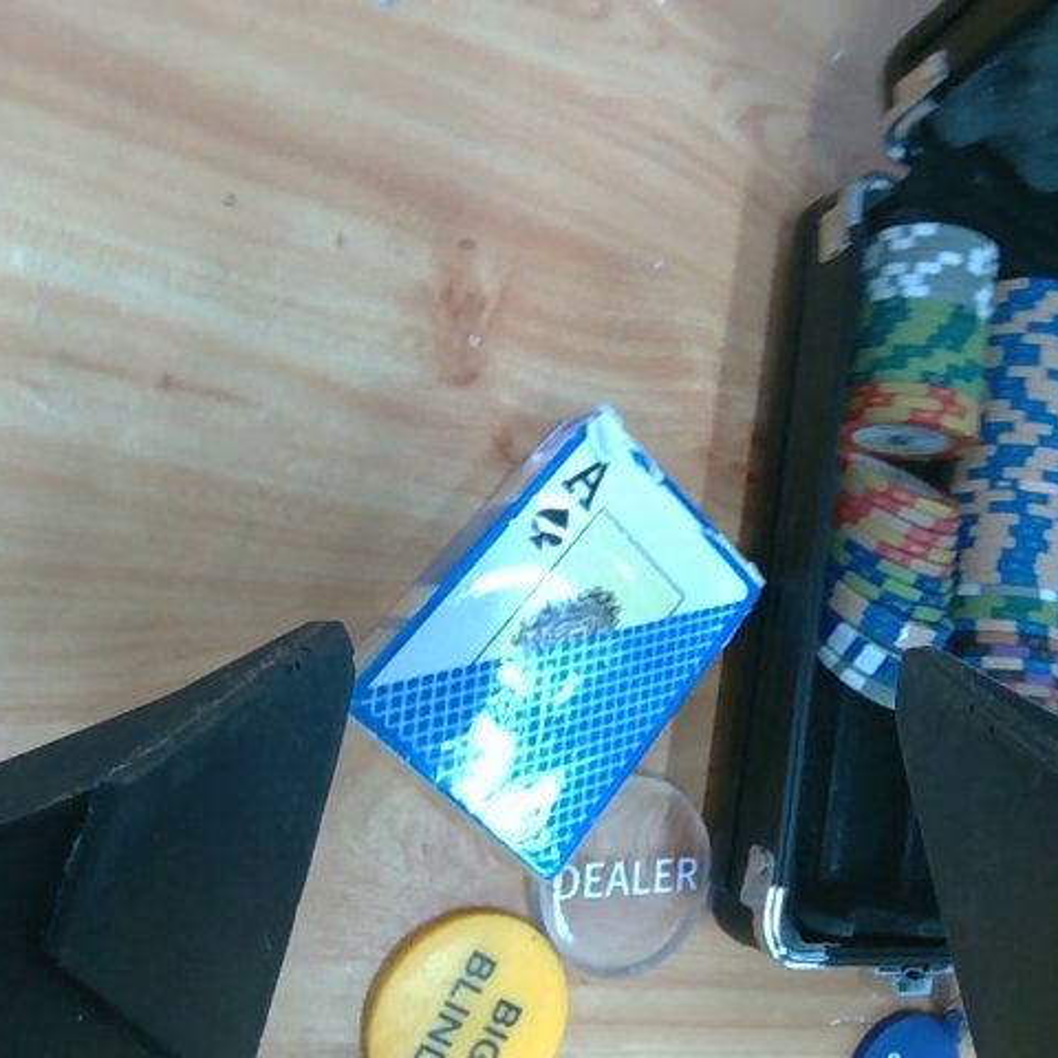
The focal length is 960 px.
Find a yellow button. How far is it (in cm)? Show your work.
Position in the image: (468, 997)
Endpoints: (375, 984), (565, 984)
Apparent span = 565 - 375 = 190 px
True span ≈ 4.6 cm
Distance = focal length × true span / apparent span = 960 × 4.6 / 190 = 23.2 cm
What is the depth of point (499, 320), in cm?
23.8
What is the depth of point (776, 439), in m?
0.261
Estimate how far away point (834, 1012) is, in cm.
27.7
